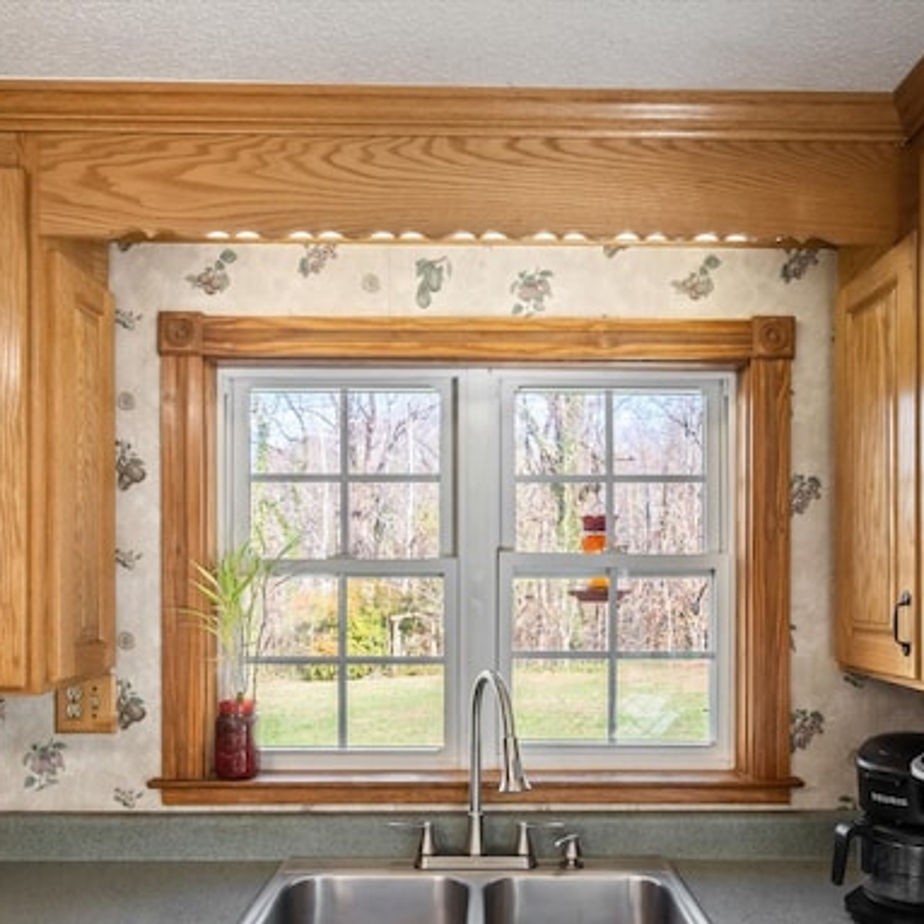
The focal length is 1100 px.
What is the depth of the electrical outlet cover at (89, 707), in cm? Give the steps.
Edge pixels: (54, 703), (117, 703)
True span: about 13.2 cm
Span in pixels = 117 - 54 = 63 px
Distance = focal length * true span / span in pixels = 1100 * 13.2 / 63 = 230.5 cm
